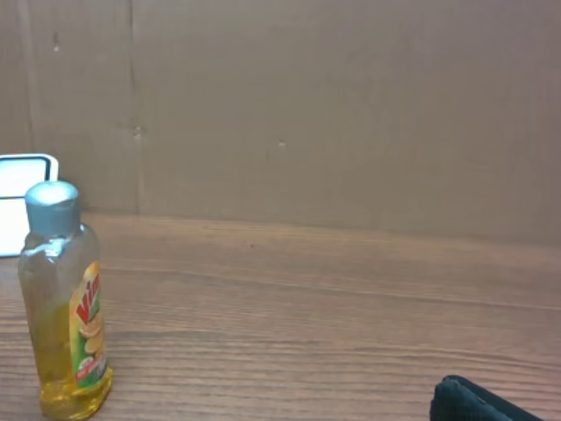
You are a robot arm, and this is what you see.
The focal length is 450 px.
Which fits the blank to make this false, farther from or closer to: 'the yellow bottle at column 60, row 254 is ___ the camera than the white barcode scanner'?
Farther from

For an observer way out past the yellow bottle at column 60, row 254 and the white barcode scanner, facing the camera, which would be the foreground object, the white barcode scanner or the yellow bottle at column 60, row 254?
The white barcode scanner

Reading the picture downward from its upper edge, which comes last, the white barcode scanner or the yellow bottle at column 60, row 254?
The yellow bottle

